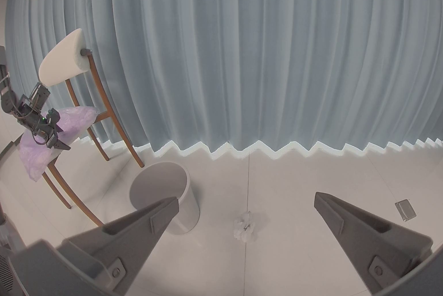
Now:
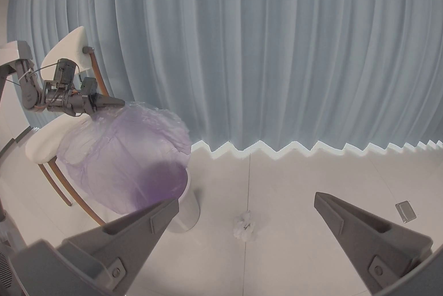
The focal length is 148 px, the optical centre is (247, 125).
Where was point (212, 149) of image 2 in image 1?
[211, 150]
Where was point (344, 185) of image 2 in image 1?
[343, 185]
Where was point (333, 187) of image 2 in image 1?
[333, 186]
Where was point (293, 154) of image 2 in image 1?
[292, 154]
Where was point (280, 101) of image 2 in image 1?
[279, 101]
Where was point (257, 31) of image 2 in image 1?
[255, 32]
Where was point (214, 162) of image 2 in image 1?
[214, 162]
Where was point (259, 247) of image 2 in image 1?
[259, 247]
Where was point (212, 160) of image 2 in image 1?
[211, 161]
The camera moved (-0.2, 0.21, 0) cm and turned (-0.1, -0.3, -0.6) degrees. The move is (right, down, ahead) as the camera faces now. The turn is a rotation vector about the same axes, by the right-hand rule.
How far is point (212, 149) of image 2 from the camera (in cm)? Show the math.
In image 1: (211, 150)
Lens distortion: small
Corrected for the turn = (211, 150) rotated by (0.1, 0.3, 0.6) degrees = (212, 149)
Parallax in x = 212 - 212 = 0 px, too small to triangulate
Estimated depth ≈ 84.3 cm
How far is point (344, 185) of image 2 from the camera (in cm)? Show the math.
In image 1: (343, 185)
Lens distortion: too large to triangulate
Estimated depth ≈ 63.8 cm
